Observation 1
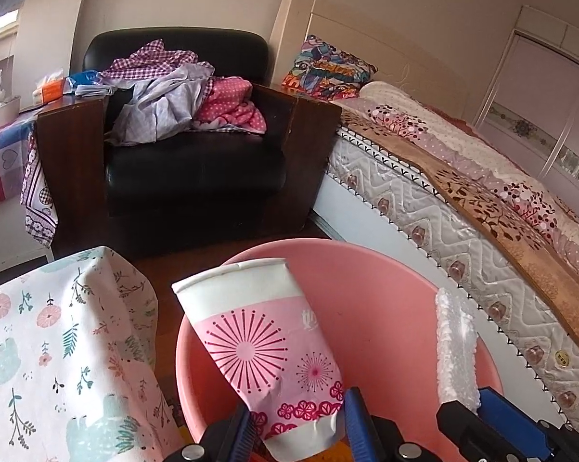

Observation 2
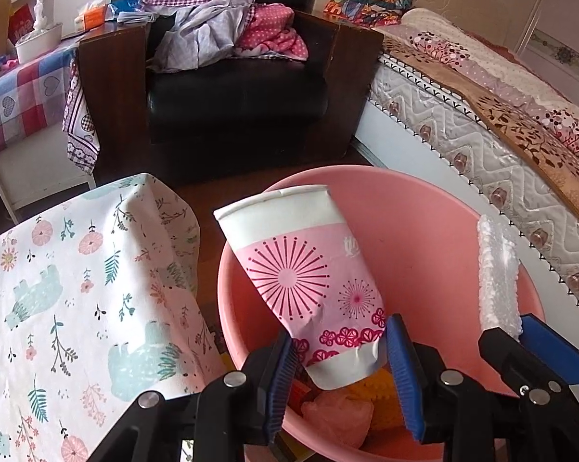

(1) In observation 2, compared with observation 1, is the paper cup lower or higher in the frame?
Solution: higher
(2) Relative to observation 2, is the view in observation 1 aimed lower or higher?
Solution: higher
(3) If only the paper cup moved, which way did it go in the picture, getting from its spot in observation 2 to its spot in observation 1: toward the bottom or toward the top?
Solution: toward the bottom
